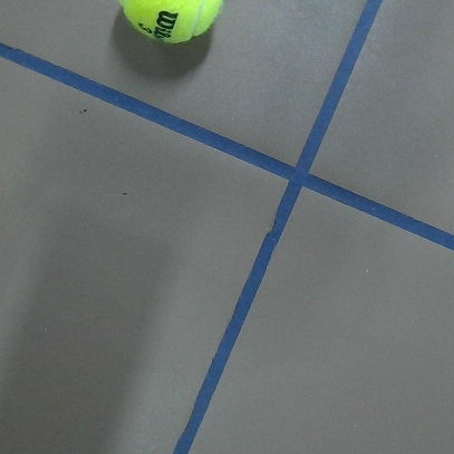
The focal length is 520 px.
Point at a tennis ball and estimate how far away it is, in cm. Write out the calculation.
Position in the image: (171, 11)
Edge pixels: (124, 13), (218, 13)
Size in pixels = 218 - 124 = 94 px
True size: about 5.9 cm
Depth = focal length * true size / size in pixels = 520 * 5.9 / 94 = 32.6 cm
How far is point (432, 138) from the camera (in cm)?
37.2
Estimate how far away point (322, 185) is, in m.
0.371
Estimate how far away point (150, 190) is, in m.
0.368
